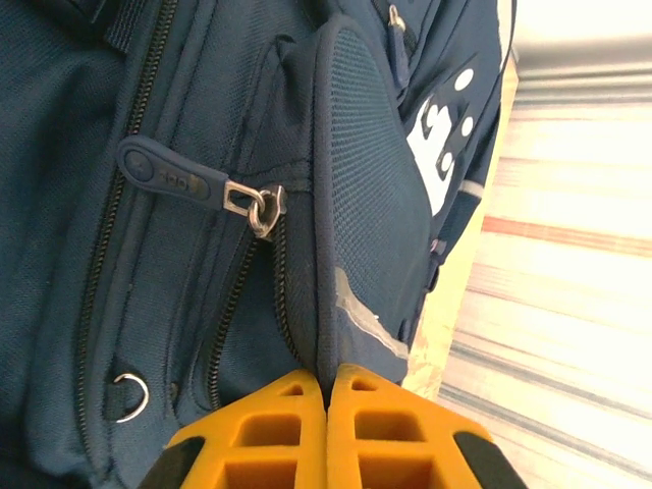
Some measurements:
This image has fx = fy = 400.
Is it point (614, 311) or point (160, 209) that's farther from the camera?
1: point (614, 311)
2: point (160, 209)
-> 1: point (614, 311)
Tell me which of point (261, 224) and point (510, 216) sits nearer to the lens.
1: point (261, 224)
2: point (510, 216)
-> 1: point (261, 224)
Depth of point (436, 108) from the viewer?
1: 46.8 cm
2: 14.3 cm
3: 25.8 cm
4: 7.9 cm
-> 3: 25.8 cm
